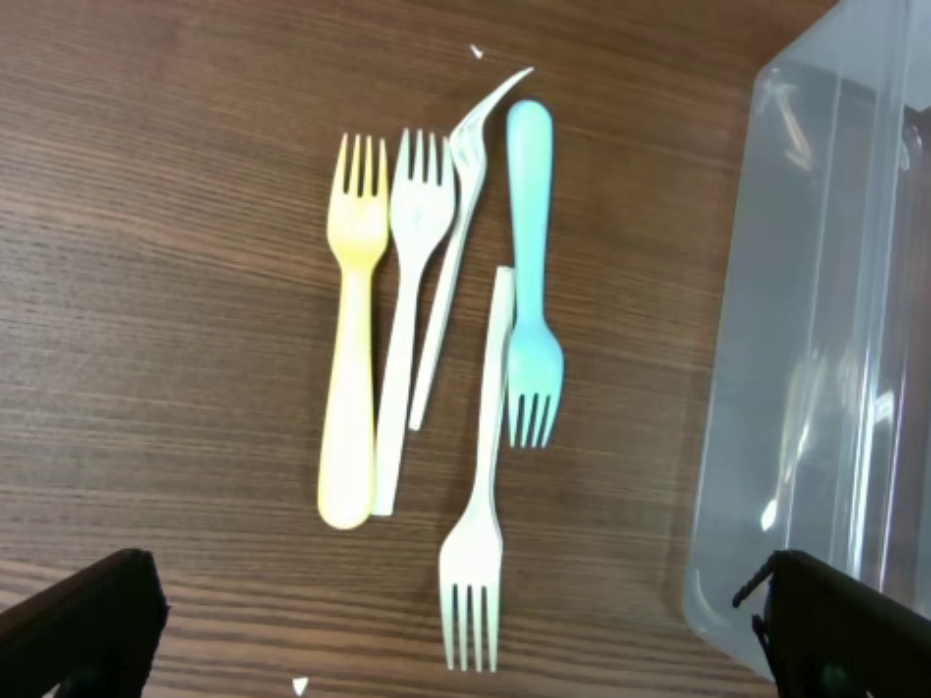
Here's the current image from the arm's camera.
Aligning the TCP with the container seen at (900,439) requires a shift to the right.
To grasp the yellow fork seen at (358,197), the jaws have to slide left.
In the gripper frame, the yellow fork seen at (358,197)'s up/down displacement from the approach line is 0.013m up.
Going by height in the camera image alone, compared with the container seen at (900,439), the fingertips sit lower.
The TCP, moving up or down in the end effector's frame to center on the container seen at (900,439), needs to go 0.114m down.
